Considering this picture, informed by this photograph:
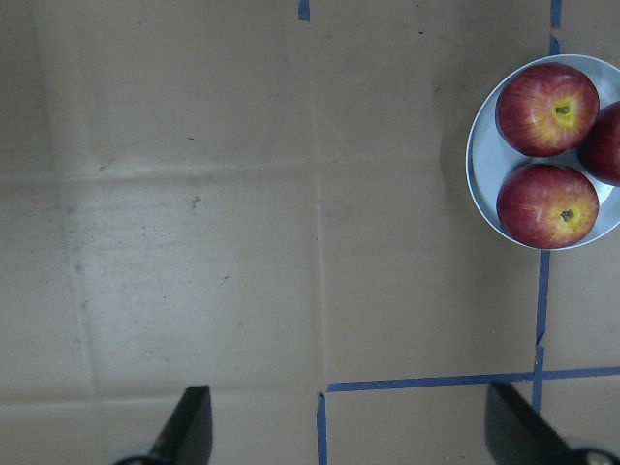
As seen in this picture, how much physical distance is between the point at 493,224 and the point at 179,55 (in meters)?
0.337

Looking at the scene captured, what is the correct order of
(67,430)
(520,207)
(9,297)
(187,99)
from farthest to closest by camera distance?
(67,430), (9,297), (187,99), (520,207)

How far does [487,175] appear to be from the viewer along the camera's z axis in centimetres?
43.7

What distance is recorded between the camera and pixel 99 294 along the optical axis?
17.98 inches

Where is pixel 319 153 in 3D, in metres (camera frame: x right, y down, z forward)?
(0.008, -0.078, 0.436)

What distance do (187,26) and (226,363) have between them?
0.334 metres

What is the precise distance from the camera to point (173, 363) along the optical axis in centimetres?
47.4

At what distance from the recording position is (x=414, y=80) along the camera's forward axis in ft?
1.396

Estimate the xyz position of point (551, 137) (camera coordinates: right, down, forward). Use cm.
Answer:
(19.8, -8.0, 36.9)

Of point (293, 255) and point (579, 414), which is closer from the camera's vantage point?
point (293, 255)

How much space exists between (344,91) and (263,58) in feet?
0.268

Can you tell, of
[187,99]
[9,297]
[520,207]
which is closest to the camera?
[520,207]

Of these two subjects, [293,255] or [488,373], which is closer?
[293,255]

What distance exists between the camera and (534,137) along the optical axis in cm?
37.4

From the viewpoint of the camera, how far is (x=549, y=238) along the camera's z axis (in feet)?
1.285

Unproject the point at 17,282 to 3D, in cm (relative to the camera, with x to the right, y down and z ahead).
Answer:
(-29.6, 4.9, 45.2)

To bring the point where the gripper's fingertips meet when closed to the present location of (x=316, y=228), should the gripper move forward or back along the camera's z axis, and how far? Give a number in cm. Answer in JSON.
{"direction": "forward", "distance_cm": 29.0}

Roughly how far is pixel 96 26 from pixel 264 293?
29.6cm

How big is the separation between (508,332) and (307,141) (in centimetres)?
29.1

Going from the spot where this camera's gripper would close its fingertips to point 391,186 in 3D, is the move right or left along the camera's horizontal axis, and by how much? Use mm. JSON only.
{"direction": "right", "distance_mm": 67}

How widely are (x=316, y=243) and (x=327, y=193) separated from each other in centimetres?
5.2

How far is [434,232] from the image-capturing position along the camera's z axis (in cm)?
45.4

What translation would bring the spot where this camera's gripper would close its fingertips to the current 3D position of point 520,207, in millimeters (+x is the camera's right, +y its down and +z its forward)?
(172, -81, 235)

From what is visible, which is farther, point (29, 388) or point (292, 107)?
point (29, 388)

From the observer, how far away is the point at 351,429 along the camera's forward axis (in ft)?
1.621

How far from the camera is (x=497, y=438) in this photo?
0.445 ft

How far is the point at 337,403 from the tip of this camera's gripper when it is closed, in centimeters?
35.1
